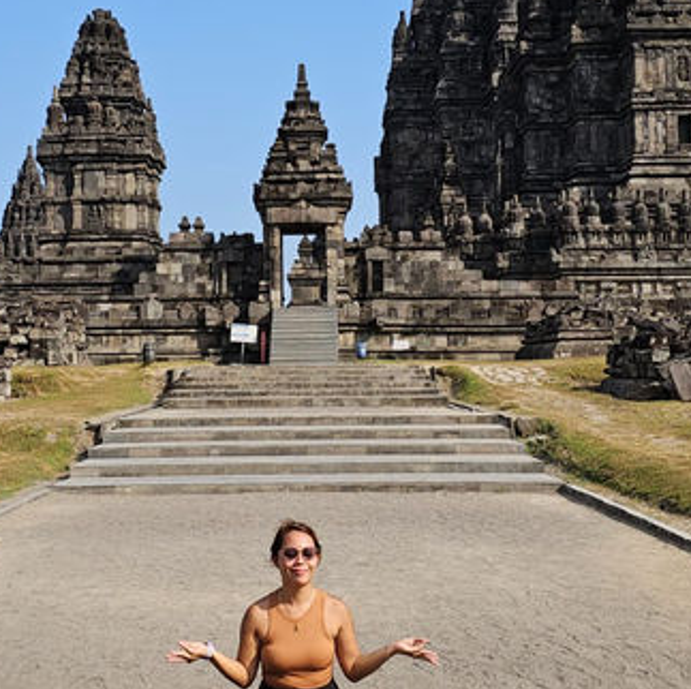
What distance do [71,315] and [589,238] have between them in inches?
747

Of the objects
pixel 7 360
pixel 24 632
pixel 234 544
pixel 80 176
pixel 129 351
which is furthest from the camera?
pixel 80 176

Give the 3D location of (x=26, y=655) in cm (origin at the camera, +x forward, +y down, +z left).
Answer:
(663, 186, 192)

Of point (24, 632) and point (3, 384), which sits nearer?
point (24, 632)

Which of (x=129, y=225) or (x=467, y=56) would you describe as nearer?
(x=129, y=225)

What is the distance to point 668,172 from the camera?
46.0 metres

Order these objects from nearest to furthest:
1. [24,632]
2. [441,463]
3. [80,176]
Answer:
[24,632], [441,463], [80,176]

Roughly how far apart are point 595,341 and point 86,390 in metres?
14.0

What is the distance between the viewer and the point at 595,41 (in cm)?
4865

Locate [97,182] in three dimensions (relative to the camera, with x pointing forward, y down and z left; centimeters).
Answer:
(4954, -748, 1149)

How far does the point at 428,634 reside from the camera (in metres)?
7.29

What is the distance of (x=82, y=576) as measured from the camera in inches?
355

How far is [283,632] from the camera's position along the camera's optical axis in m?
4.94

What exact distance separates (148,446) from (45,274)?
3131 cm

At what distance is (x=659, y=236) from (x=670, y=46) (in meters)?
11.1

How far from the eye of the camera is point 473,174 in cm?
6233

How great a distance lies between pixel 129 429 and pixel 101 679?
11723 millimetres

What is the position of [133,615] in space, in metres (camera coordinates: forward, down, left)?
(7.68, 1.87, 1.48)

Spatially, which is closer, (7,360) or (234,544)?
(234,544)

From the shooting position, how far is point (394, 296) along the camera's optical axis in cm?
3405

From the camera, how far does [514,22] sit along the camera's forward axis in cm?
6014

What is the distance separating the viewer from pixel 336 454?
1621 centimetres

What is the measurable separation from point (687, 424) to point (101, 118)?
3809 cm
